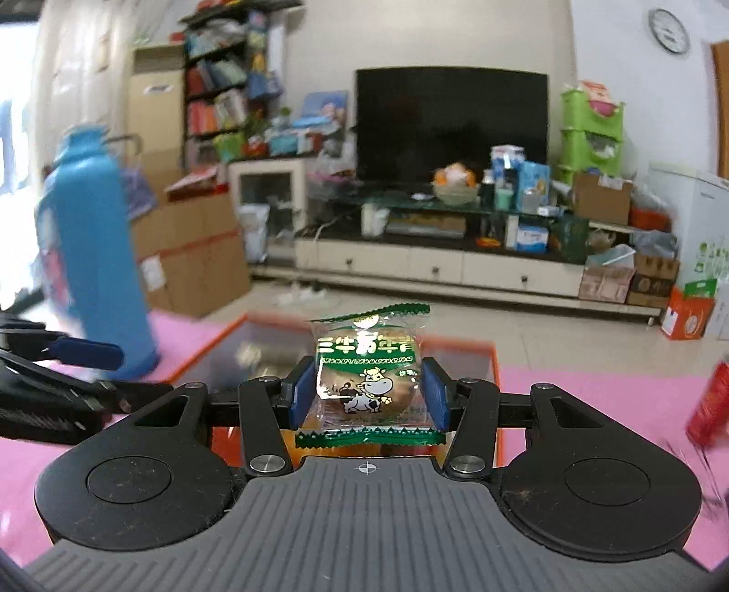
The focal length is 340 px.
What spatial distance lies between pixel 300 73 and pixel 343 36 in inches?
15.01

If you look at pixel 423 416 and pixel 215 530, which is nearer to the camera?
pixel 215 530

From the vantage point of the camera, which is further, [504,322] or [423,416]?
[504,322]

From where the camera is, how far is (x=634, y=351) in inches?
43.08

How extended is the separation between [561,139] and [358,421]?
1.970 m

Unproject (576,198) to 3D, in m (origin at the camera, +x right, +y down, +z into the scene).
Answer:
(0.945, -0.414, 1.335)

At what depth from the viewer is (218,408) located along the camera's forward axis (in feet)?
0.273

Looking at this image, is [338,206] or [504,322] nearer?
[504,322]

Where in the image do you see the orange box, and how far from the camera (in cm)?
(495, 364), 28.7 cm

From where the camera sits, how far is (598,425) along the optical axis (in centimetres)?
6.4

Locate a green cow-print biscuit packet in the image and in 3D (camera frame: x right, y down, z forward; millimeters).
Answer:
(369, 378), at (-1, 34, 124)

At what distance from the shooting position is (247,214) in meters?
1.662

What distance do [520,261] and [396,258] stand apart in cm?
54.6

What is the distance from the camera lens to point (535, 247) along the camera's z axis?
1343mm

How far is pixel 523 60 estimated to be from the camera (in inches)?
60.16

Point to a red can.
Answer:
(711,401)

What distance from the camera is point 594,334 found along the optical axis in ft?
4.039

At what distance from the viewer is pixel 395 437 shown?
103 millimetres

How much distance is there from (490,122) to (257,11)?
167.0cm

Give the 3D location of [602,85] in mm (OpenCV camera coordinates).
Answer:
(1229, -1084, 1266)
